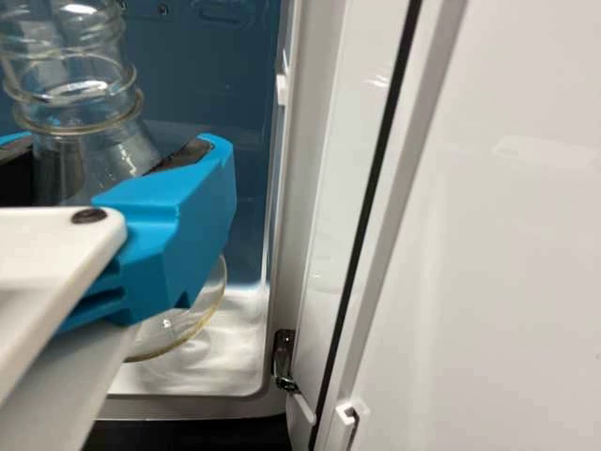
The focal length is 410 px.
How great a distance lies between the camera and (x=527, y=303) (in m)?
0.089

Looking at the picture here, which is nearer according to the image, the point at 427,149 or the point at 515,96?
the point at 515,96

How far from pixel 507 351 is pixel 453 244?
0.090 ft

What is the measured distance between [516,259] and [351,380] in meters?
0.089

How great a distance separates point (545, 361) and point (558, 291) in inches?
0.64

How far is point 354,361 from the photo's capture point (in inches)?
5.97

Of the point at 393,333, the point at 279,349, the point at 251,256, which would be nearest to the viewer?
the point at 393,333

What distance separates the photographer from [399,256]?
0.123 meters

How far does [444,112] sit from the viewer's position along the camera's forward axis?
0.326 ft

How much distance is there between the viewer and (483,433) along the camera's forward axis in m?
0.106

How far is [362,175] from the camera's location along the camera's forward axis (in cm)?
12.6

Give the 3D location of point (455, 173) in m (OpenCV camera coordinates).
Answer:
(0.038, -0.013, 0.099)

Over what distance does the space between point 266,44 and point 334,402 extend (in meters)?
0.264

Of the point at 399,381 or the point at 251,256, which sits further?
the point at 251,256

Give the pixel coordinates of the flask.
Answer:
[76, 103]

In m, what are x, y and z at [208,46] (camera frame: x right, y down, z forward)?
(-0.067, -0.138, 0.316)

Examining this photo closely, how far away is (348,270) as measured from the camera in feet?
0.463

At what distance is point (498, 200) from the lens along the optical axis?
91 millimetres
